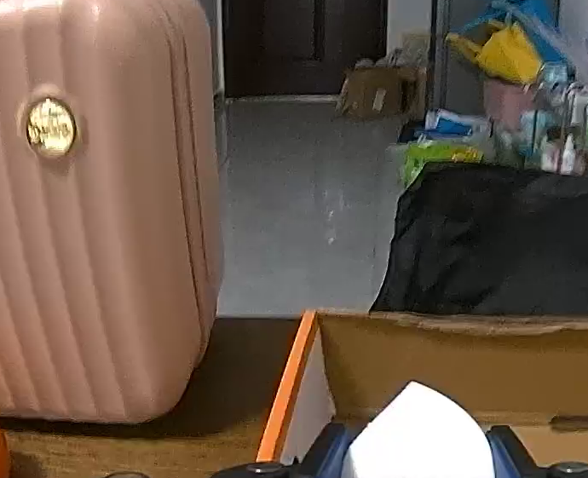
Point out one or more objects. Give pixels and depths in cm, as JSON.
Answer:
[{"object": "open cardboard box", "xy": [578, 370], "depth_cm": 30.8}, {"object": "wooden table", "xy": [220, 395], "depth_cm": 37.2}, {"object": "pointed white foam wedge", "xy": [416, 468], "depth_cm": 12.3}]

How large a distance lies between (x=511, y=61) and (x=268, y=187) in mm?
1275

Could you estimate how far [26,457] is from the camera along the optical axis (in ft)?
1.073

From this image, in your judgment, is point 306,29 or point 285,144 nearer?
point 285,144

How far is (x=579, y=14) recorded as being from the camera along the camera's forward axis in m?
2.220

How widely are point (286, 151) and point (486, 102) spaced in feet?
4.085

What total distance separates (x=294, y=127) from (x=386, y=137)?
0.618 meters

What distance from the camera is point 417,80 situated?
3.877m

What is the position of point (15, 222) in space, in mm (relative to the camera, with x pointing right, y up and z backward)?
(-133, 9, -283)

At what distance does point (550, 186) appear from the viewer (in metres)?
1.029

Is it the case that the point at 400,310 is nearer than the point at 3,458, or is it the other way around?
the point at 3,458

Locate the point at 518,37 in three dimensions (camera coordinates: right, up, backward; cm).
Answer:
(82.5, 78.1, -224.0)

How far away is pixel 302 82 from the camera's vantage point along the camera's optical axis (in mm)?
4587

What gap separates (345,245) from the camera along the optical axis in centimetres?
241.6

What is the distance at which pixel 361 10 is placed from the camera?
4.317 metres

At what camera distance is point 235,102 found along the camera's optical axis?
15.032 ft

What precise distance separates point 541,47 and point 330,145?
1.577 m

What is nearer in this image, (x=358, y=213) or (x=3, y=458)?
(x=3, y=458)
